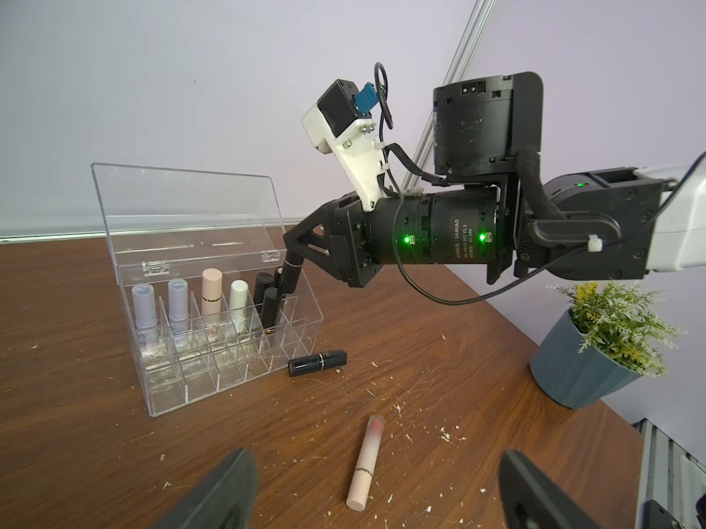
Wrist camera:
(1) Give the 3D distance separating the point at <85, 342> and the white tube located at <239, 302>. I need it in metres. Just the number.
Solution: 0.155
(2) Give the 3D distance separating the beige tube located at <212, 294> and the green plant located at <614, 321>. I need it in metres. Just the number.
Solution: 0.538
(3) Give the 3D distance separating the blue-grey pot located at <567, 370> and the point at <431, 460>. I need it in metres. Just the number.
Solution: 0.277
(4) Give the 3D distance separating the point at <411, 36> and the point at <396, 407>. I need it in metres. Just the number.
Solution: 0.630
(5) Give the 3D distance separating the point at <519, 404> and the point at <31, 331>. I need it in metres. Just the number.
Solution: 0.622
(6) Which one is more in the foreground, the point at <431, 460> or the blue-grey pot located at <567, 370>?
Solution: point at <431, 460>
